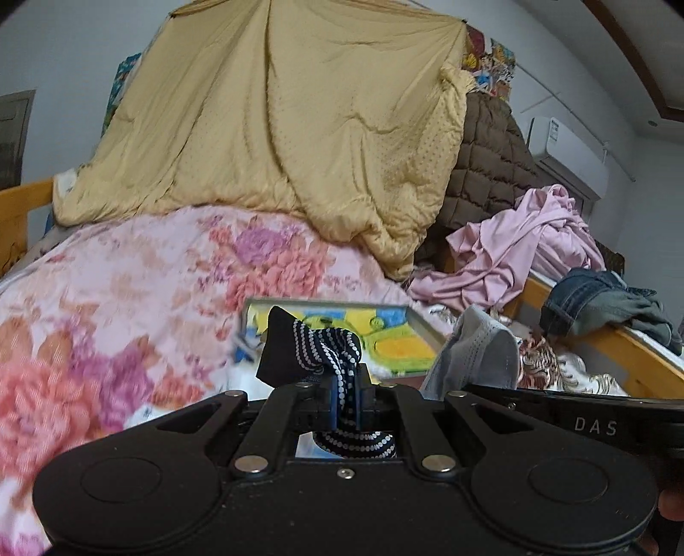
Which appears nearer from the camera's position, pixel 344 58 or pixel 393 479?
pixel 393 479

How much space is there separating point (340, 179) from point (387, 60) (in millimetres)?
612

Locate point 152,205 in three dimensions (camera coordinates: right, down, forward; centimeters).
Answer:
(-49.1, -22.7, 68.3)

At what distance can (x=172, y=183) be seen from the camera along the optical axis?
0.741 meters

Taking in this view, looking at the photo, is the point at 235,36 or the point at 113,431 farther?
the point at 235,36

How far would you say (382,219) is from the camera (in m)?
0.903

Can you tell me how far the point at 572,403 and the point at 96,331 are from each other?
1.514ft

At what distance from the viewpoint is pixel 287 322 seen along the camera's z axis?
0.180 m

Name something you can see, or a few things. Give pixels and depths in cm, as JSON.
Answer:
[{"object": "floral quilt", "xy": [128, 278], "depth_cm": 45.1}, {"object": "yellow blanket", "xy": [278, 120], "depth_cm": 90.4}]

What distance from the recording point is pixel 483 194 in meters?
0.866

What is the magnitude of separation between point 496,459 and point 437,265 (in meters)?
0.980

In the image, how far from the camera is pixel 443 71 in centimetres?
88.8

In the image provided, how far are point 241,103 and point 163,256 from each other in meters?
0.595

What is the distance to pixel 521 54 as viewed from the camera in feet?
4.104

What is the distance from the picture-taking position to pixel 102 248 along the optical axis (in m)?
0.447

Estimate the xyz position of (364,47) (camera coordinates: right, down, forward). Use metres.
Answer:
(0.076, -0.998, 1.009)

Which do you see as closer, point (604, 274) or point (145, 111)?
point (604, 274)

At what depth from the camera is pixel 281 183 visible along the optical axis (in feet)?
2.811
